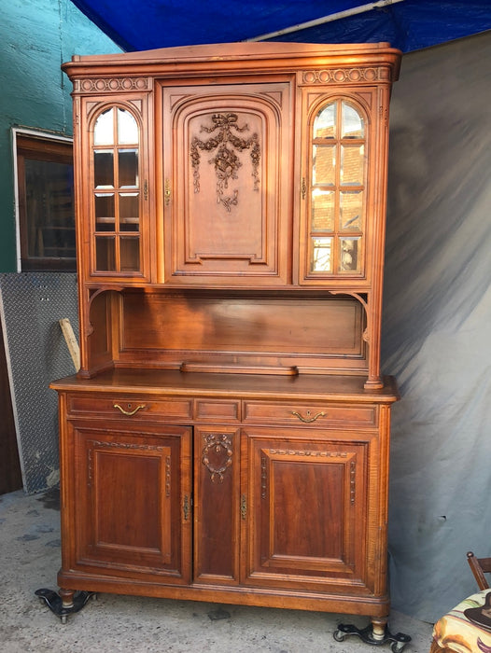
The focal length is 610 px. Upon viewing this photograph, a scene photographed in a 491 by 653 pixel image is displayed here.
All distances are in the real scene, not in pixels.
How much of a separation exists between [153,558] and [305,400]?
1.02 m

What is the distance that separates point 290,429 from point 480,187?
1.48m

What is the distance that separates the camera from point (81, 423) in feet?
9.16

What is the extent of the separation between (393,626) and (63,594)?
1.57 m

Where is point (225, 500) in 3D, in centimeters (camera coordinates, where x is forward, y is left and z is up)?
(271, 9, -78)

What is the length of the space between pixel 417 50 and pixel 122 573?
2.91 m

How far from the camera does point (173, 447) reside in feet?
8.94

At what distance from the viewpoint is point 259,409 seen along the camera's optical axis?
2.65 metres

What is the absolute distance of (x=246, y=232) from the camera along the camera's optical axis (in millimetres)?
2768

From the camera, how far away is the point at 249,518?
269 centimetres

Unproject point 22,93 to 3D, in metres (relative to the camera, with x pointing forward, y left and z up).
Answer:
(4.23, 1.56, 1.63)

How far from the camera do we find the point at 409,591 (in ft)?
10.0

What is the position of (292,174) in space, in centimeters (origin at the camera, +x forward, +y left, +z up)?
(269, -21, 67)

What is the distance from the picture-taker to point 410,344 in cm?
315

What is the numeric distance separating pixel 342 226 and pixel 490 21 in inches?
46.9

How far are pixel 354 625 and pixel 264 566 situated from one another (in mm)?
496

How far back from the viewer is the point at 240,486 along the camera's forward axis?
2.68 meters

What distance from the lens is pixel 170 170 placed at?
9.15 ft
